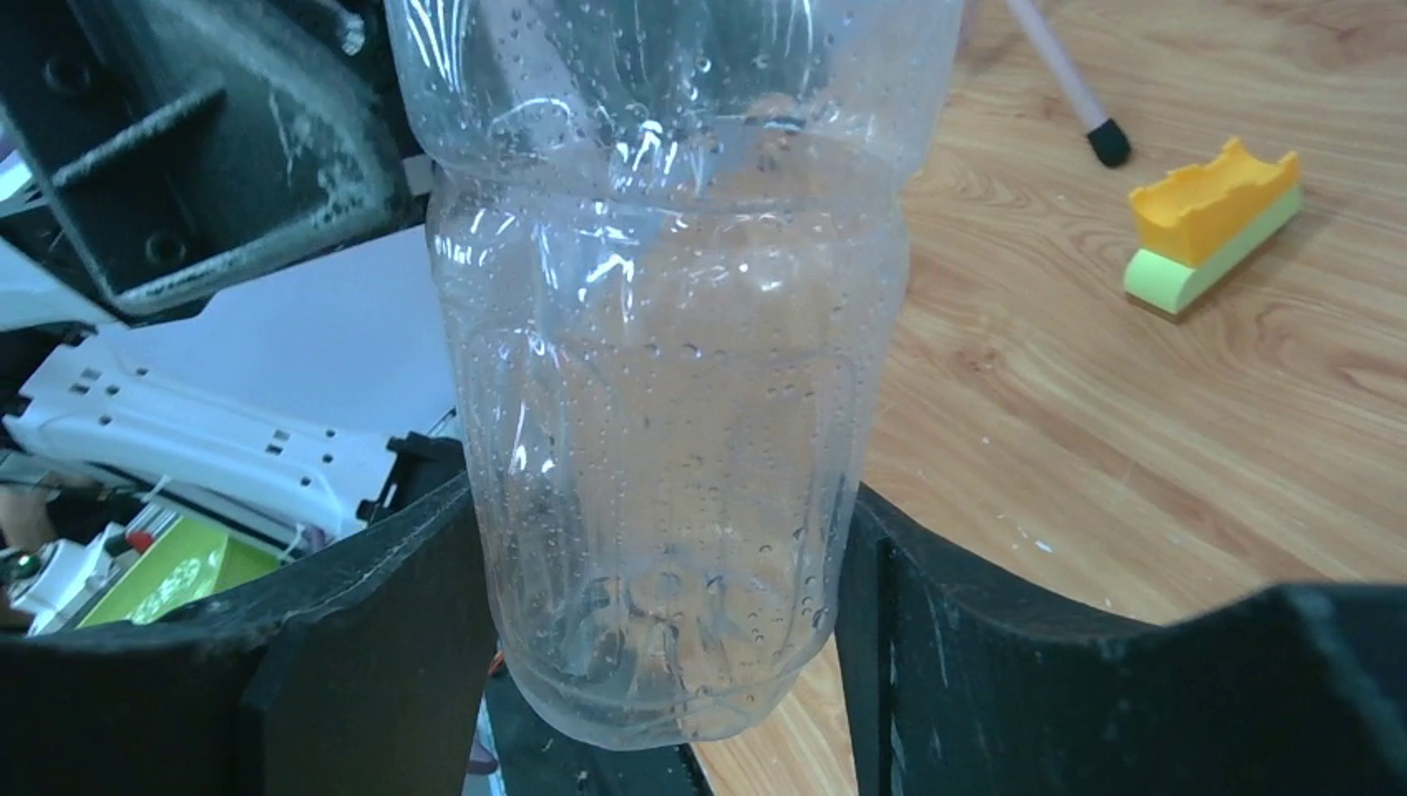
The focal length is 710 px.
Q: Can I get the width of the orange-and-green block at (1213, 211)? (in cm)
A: 5.7 cm or so.
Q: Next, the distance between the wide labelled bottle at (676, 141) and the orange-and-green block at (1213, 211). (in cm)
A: 35.3 cm
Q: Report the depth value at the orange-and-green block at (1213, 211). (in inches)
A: The depth is 13.1 in.
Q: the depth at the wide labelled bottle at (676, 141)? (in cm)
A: Around 8.4 cm.
